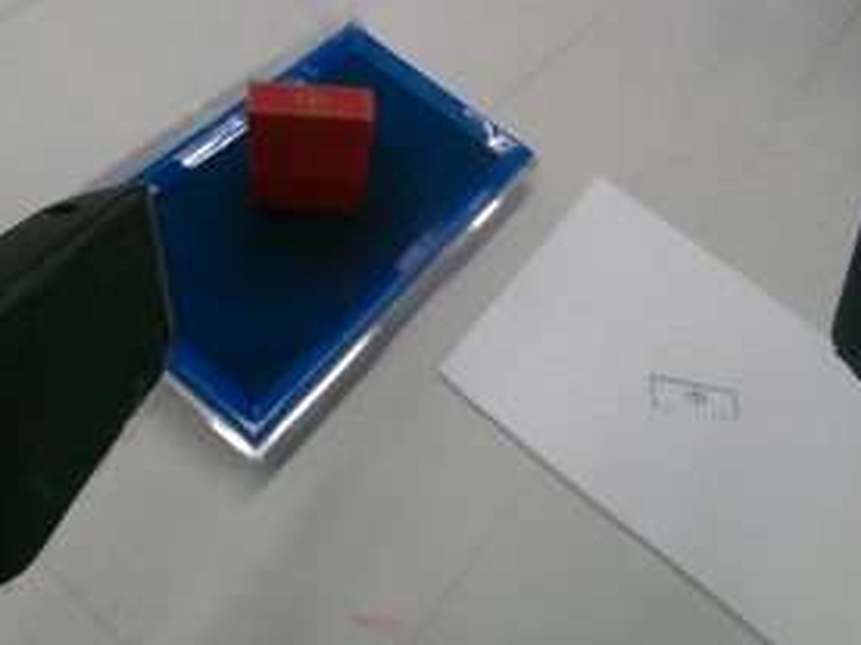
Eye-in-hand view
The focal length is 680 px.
Considering only the image's vertical axis, the way the small red stamp block near (310, 123) lies from the paper near (672, 391) is up.
Horizontal move in the image needed to bring the small red stamp block near (310, 123) to the paper near (672, 391): right.
